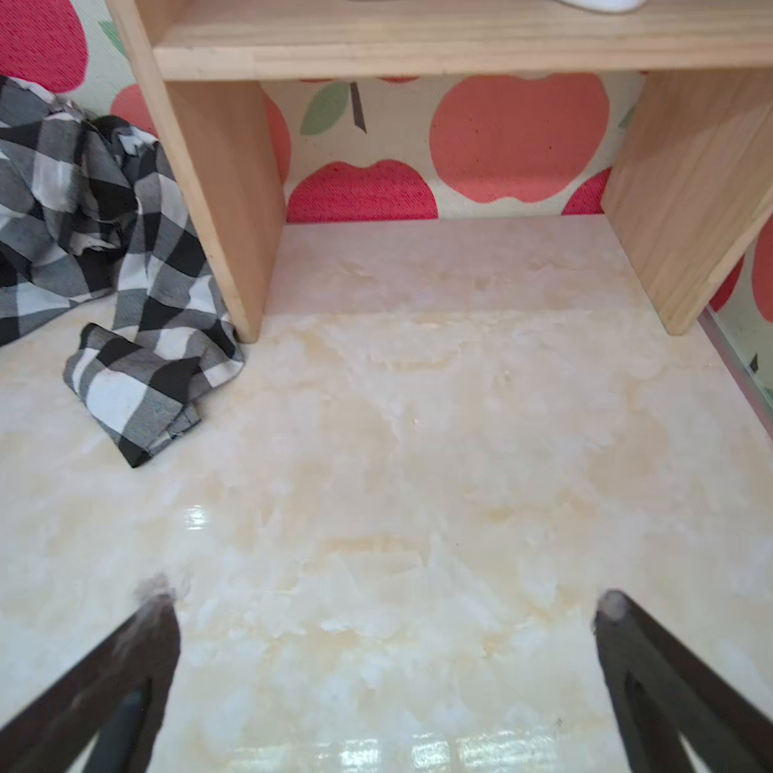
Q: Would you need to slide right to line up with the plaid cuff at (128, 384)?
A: no
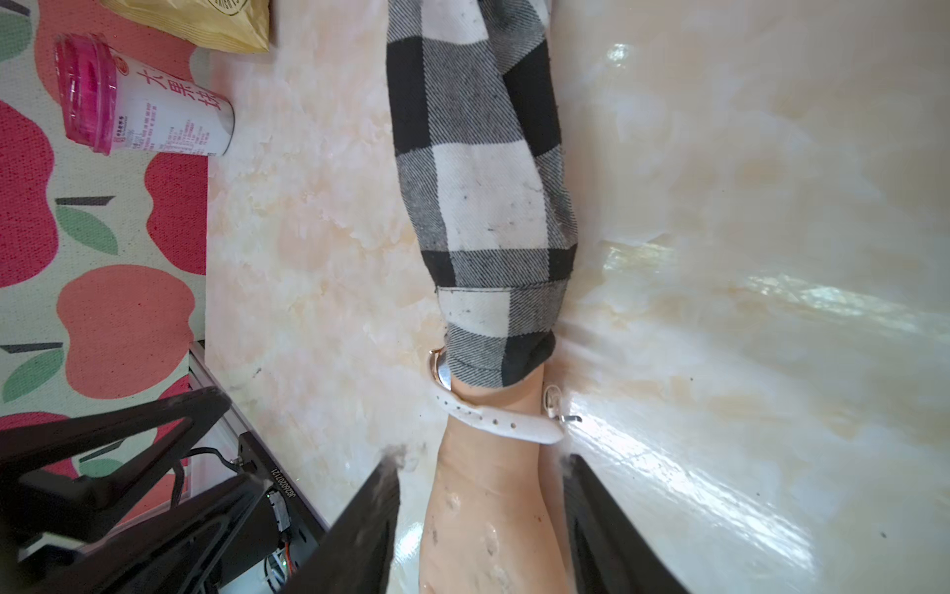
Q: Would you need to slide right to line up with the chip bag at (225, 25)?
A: no
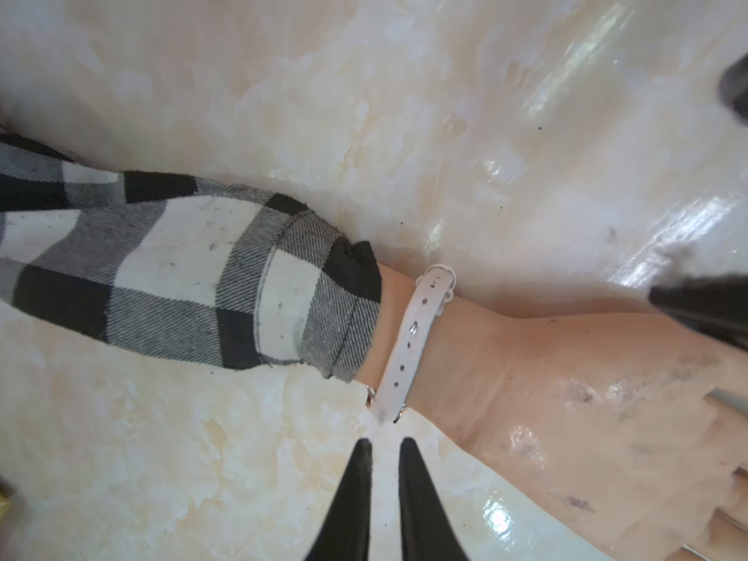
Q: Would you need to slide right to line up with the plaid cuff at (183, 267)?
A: no
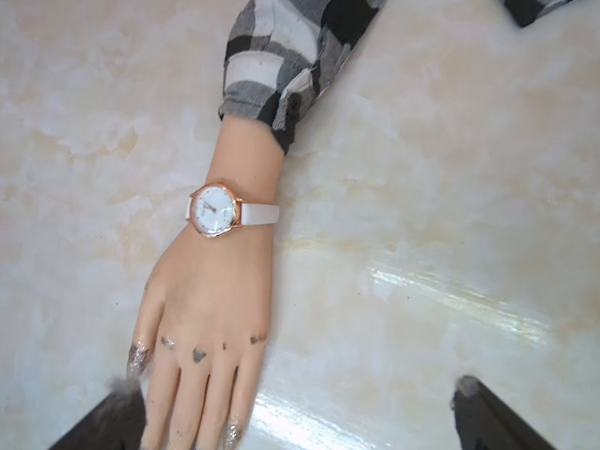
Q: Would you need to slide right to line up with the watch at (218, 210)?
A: no
